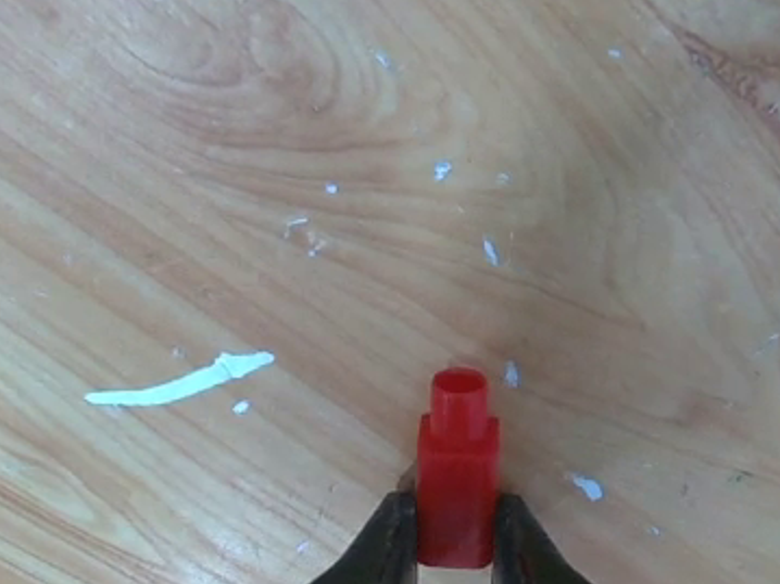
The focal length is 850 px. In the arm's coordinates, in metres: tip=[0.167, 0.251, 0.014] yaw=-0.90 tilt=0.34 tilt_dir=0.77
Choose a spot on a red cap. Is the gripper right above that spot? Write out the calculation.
Red cap: pixel (457, 448)
Where the gripper would land: (427, 503)
Error right in the picture ~ 0.005 m
Error up in the picture ~ 0.019 m
Picture right, in the arm's axes = (cos(yaw), sin(yaw)) = (cos(-0.90), sin(-0.90)) = (0.622, -0.783)
Picture up, in the arm's axes = (-sin(yaw), cos(yaw)) = (0.783, 0.622)
Move = error right * picture right + error up * picture up = 0.005 * (0.622, -0.783) + 0.019 * (0.783, 0.622) = (0.018, 0.008) m
Goal = tip + move = (0.167, 0.251) + (0.018, 0.008) = (0.185, 0.259) m
Length of the move = sqrt(0.018**2 + 0.008**2) = 0.01970 m
Lined up (within 0.02 m)? 0.01970 < 0.02, so yes
